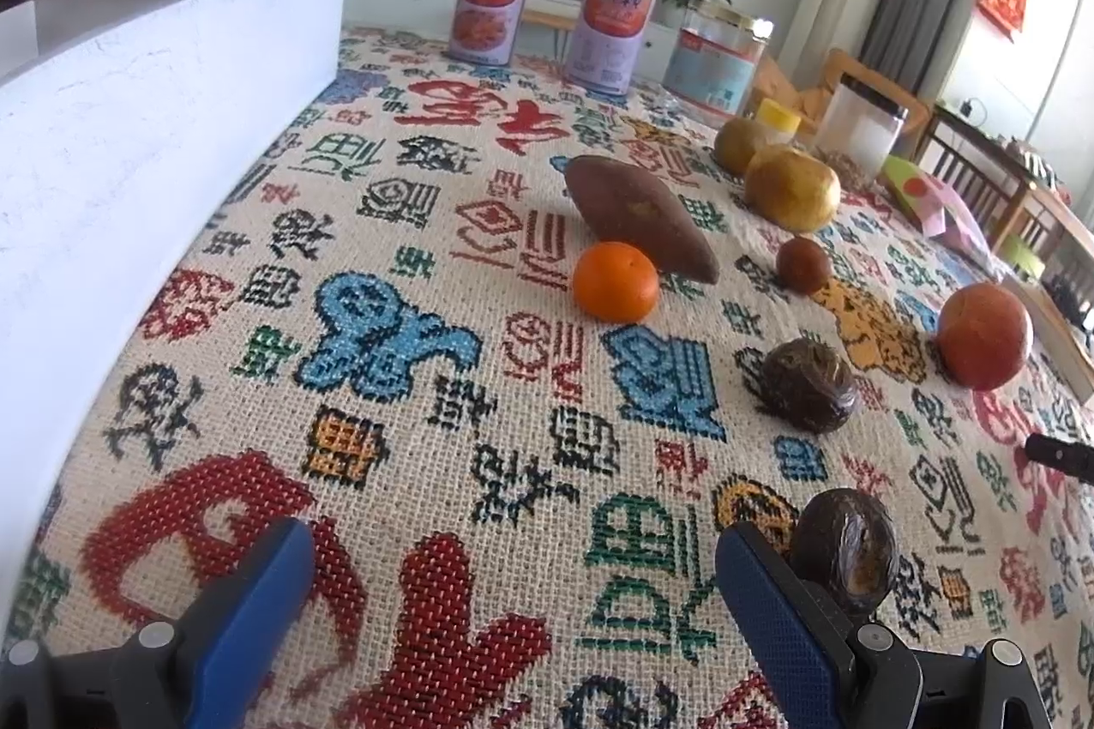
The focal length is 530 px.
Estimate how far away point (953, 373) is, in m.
0.235
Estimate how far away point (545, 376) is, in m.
0.169
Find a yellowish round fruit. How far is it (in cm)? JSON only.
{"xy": [792, 187], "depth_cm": 28.0}
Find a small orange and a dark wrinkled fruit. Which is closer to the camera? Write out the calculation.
Small orange: pixel (616, 282), depth ≈ 18.1 cm
Dark wrinkled fruit: pixel (845, 561), depth ≈ 11.2 cm
Comparison: 11.2 < 18.1
Closer to the camera: dark wrinkled fruit
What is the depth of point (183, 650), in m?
0.062
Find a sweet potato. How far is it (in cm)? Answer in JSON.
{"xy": [639, 217], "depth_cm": 20.7}
